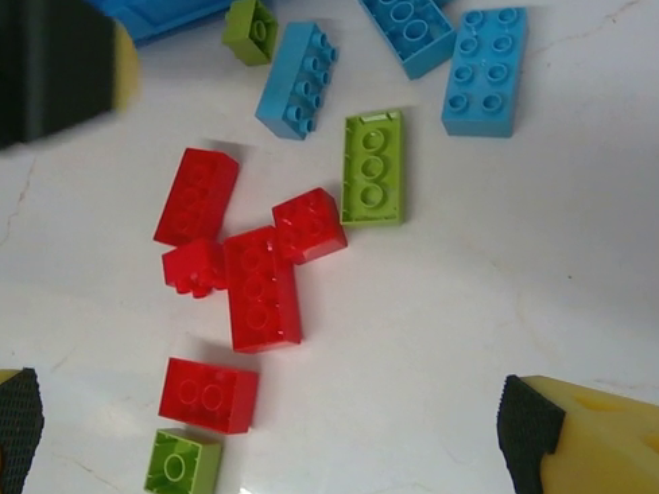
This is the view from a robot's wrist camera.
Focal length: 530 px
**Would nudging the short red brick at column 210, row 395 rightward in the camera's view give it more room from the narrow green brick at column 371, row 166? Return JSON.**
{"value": "no"}

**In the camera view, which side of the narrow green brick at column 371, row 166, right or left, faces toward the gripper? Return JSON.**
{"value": "left"}

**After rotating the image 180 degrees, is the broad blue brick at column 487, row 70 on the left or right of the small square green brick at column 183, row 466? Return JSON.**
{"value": "left"}

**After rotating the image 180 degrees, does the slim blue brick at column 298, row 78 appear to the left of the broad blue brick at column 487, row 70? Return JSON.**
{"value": "no"}

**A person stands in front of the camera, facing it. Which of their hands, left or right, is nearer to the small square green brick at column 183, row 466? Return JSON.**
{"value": "right"}

